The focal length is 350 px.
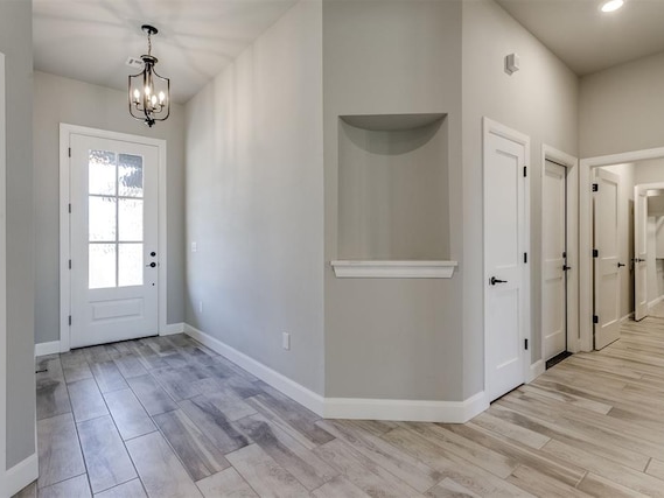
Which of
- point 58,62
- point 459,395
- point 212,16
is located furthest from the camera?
point 58,62

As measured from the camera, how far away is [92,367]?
10.8ft

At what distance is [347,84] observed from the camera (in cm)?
227

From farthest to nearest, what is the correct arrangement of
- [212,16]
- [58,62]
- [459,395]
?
1. [58,62]
2. [212,16]
3. [459,395]

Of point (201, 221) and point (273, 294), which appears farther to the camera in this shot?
point (201, 221)

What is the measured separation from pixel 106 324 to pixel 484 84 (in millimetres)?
4500

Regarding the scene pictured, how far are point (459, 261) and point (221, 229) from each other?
2.46m

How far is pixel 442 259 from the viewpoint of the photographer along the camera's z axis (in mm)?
2297

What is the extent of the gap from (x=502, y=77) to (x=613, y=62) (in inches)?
69.7

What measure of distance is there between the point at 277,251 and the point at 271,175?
0.62 metres

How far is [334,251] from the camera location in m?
2.32

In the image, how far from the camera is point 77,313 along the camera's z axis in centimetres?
389

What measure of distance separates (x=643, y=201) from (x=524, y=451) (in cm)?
523

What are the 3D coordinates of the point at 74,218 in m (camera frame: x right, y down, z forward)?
(-2.80, -0.33, 3.86)

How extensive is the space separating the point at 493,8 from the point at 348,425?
3056 millimetres

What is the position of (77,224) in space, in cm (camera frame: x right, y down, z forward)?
(-278, -27, 387)

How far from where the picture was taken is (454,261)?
7.24ft

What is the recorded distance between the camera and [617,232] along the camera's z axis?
13.3ft

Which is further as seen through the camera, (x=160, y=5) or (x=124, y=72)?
(x=124, y=72)

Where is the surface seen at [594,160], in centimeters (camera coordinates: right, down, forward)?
(275, -93, 354)

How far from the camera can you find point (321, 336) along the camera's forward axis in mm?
2343

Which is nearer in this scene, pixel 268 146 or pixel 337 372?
pixel 337 372

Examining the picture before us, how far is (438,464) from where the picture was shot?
179 cm
